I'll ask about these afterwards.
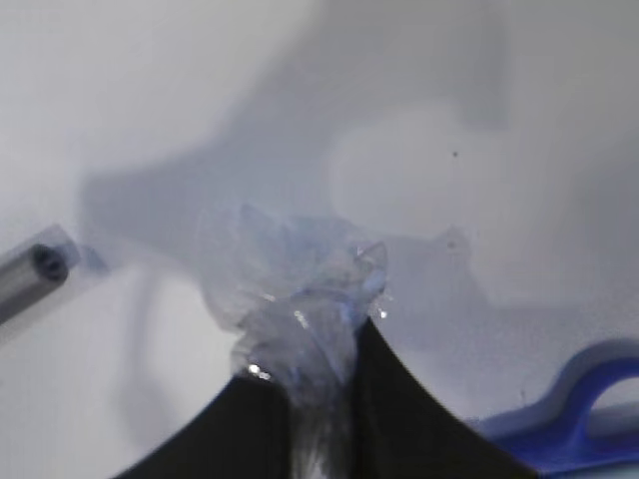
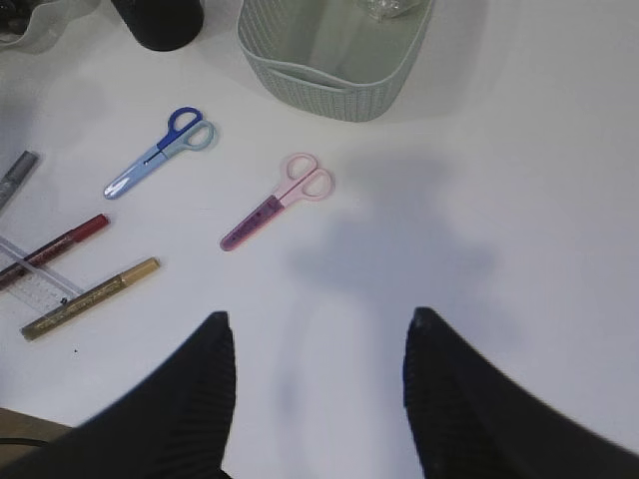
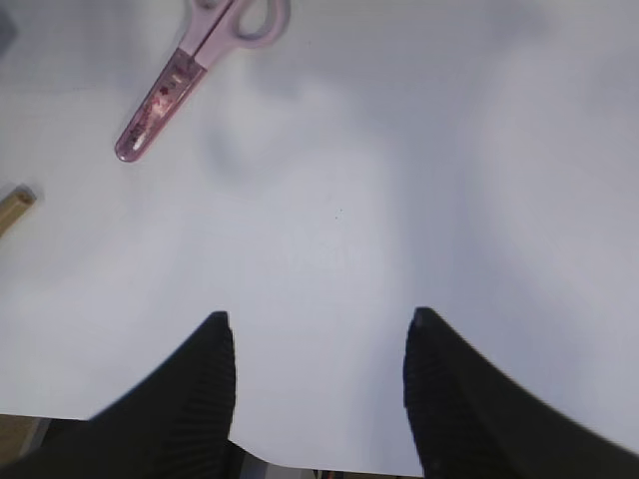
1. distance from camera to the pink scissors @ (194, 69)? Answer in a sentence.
The z-distance from the camera to the pink scissors @ (194, 69) is 0.255 m.
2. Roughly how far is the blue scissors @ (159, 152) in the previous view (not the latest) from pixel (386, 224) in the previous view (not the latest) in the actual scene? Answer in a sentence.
A string stretched from the blue scissors @ (159, 152) in the previous view (not the latest) to pixel (386, 224) in the previous view (not the latest) would measure 0.231 m.
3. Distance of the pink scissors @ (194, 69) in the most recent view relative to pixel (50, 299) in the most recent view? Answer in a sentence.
The direct distance between pixel (50, 299) in the most recent view and the pink scissors @ (194, 69) in the most recent view works out to 0.167 m.
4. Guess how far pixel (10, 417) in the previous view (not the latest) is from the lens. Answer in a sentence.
The depth of pixel (10, 417) in the previous view (not the latest) is 0.428 m.
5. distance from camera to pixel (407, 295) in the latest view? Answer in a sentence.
The z-distance from the camera to pixel (407, 295) in the latest view is 0.292 m.
